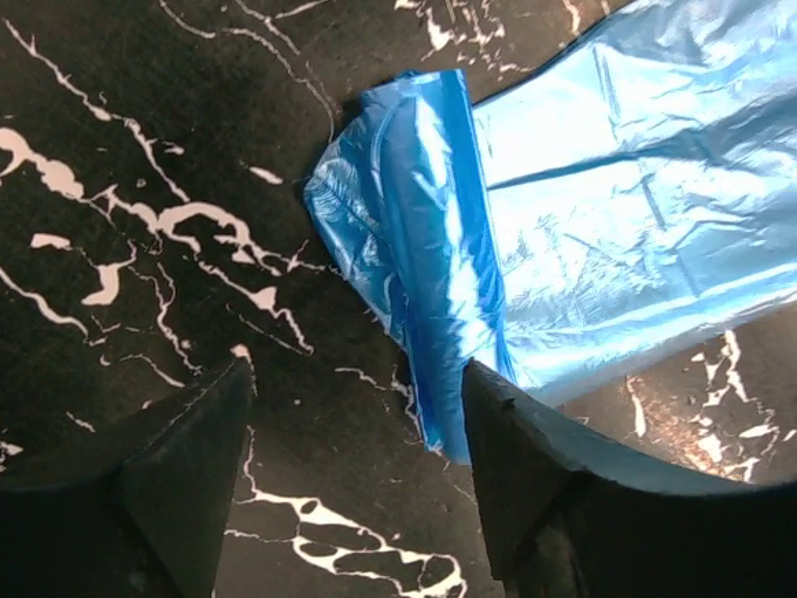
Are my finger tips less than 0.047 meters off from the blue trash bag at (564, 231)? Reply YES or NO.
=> NO
